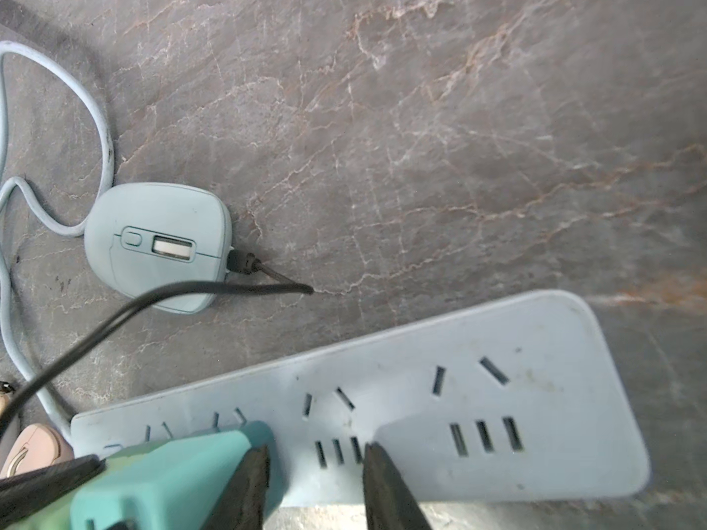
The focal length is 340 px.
Say the depth of the spot at column 491, row 290. Give it in inches. Use a full sentence.

The spot at column 491, row 290 appears at a camera distance of 4.6 inches.

Say the depth of the spot at column 110, row 210. Give it in inches. Use a full sentence.

The spot at column 110, row 210 appears at a camera distance of 6.1 inches.

Say the depth of the spot at column 569, row 146. Give it in inches. Use a full sentence.

The spot at column 569, row 146 appears at a camera distance of 4.5 inches.

Say the depth of the spot at column 433, row 270. Give it in inches. Use a full sentence.

The spot at column 433, row 270 appears at a camera distance of 4.9 inches.

Say the depth of the spot at column 123, row 94. Give it in inches. Use a full sentence.

The spot at column 123, row 94 appears at a camera distance of 8.8 inches.

Say the depth of the spot at column 461, row 244. Give it in inches. Use a full sentence.

The spot at column 461, row 244 appears at a camera distance of 4.8 inches.

